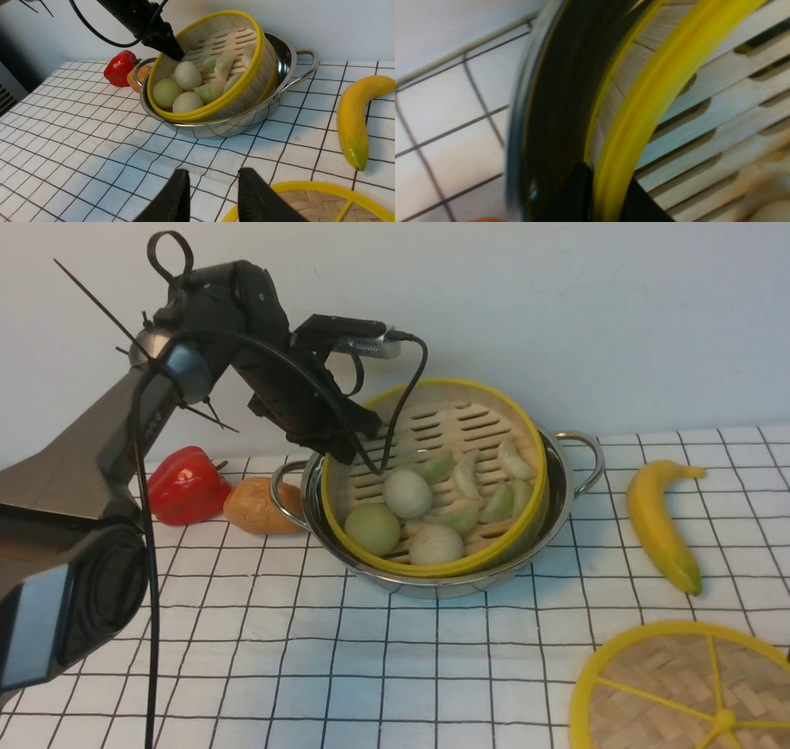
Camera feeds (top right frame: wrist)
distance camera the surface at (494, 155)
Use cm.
16.8
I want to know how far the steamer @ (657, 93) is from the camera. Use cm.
6.9
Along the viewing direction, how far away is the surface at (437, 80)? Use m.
0.164
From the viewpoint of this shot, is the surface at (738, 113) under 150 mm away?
yes
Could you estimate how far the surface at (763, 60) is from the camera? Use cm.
9.9
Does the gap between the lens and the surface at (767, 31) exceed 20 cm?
no
